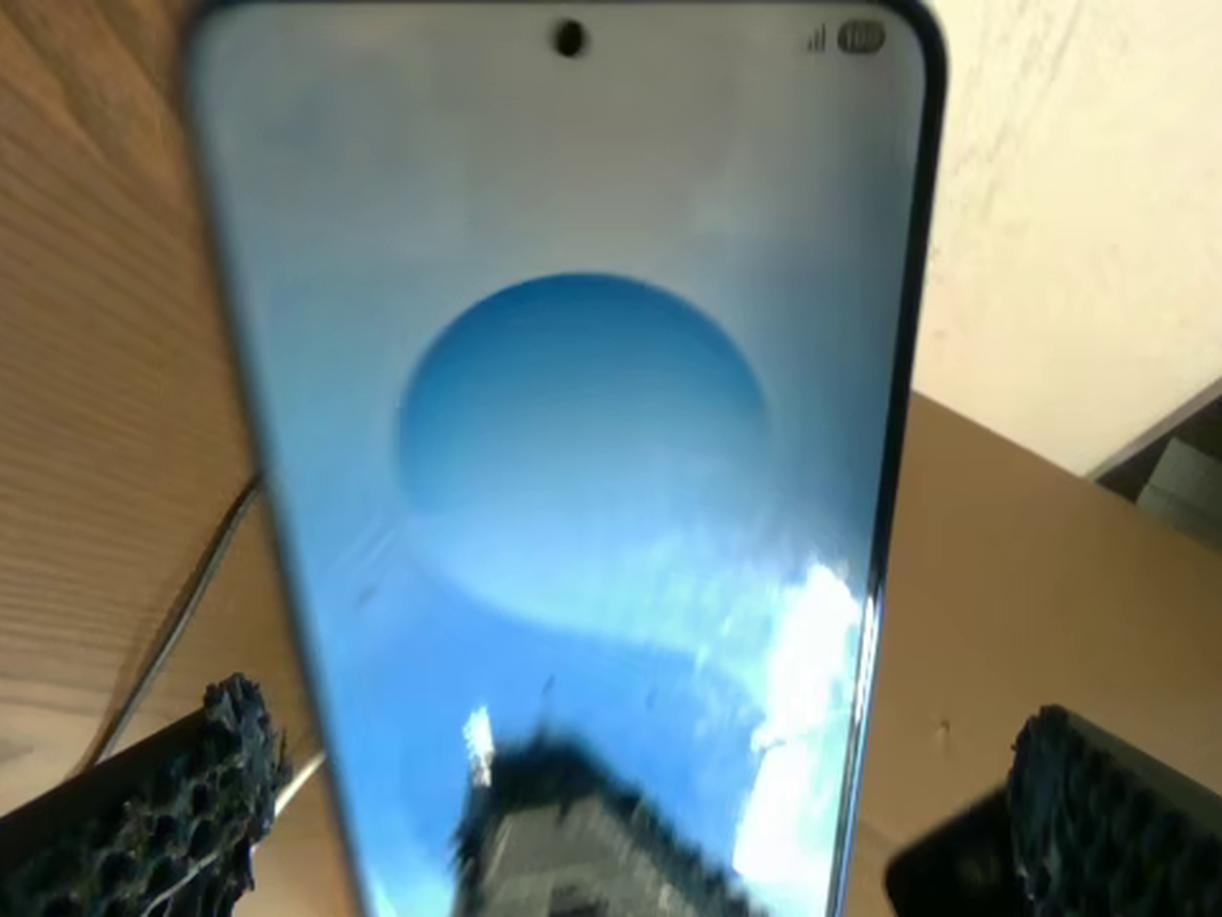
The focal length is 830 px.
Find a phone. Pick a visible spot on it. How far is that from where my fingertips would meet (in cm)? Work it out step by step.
Where the fingertips would meet: pixel (643, 752), depth ≈ 9.5 cm
Phone: pixel (574, 205), depth ≈ 8.3 cm
Forward = object depth - fingertip depth = 8.3 - 9.5 = -1.2 cm
Right of the fingertips ≈ -0.7 cm
Down from the fingertips ≈ -5.9 cm
Total distance = √(forward² + right² + down²) = √((-1.2)² + (-0.7)² + (-5.9)²) = 6.1 cm
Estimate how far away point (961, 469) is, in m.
0.869
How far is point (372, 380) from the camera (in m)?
0.090
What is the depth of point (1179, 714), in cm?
75.0
